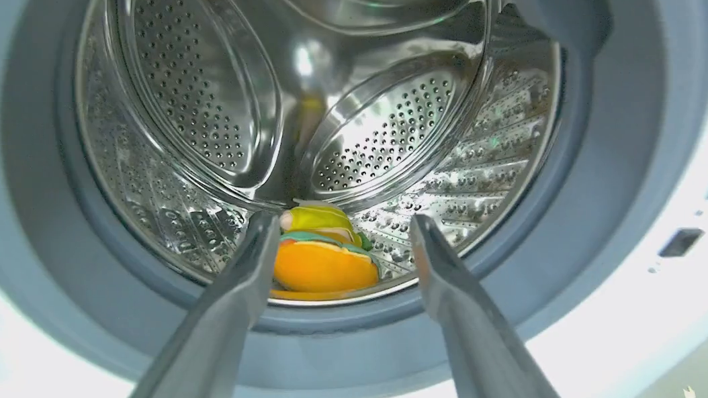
pixel x=381, y=356 depth:
257 mm.
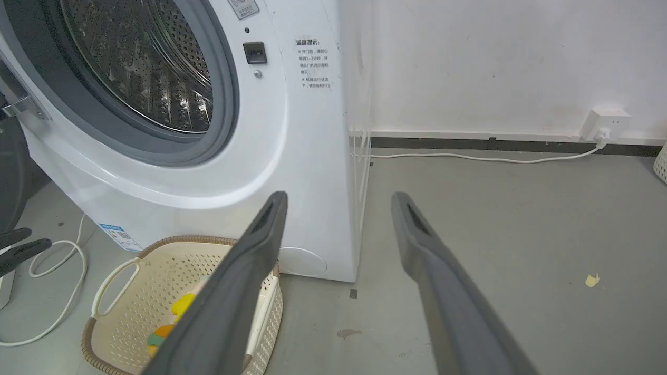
the basket at x=156, y=248 depth:
509 mm.
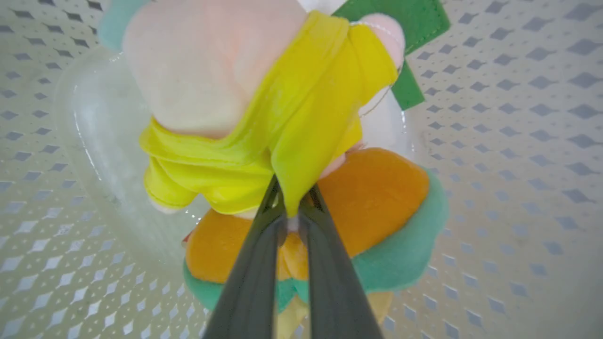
pixel x=554, y=108 depth:
93 mm.
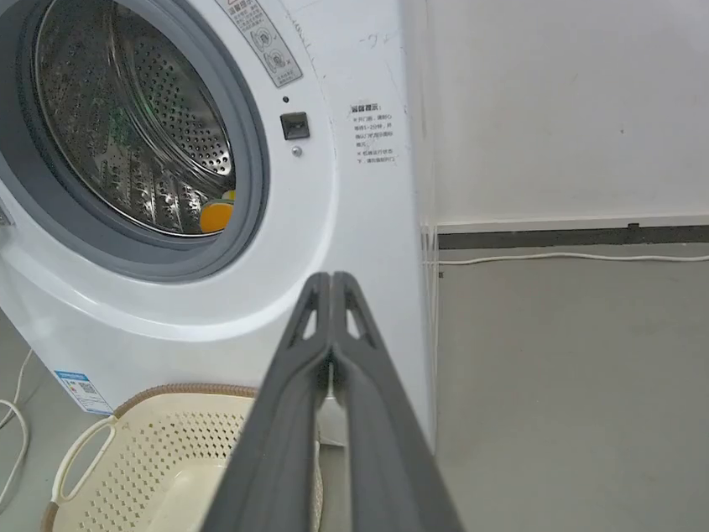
pixel x=104, y=530 depth:
490 mm.
